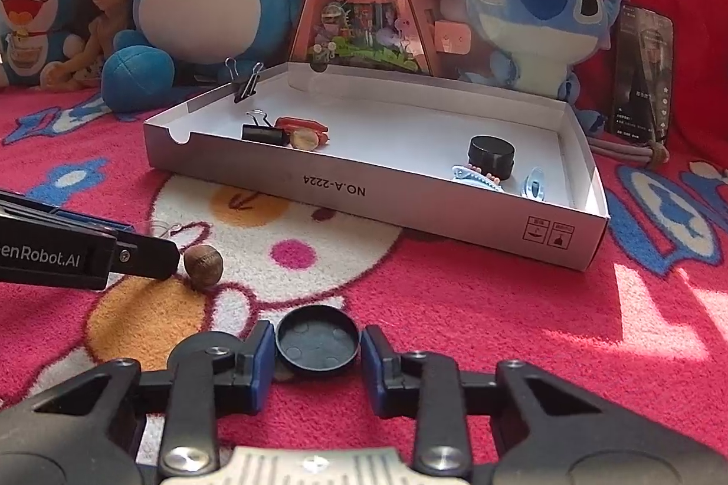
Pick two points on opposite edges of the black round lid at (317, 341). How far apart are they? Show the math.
Actual size ≈ 2.7 cm
Edges: (317, 304), (317, 376)
Apparent size = 376 - 304 = 72 px
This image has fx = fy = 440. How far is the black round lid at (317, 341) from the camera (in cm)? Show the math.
Depth = focal length × actual size / apparent size = 440 × 2.7 / 72 = 16.5 cm
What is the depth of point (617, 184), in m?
0.29
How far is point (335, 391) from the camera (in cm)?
15.4
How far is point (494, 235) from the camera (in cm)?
22.1
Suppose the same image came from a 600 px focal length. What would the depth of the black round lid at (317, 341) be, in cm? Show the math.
Depth = focal length × actual size / apparent size = 600 × 2.7 / 72 = 22.5 cm
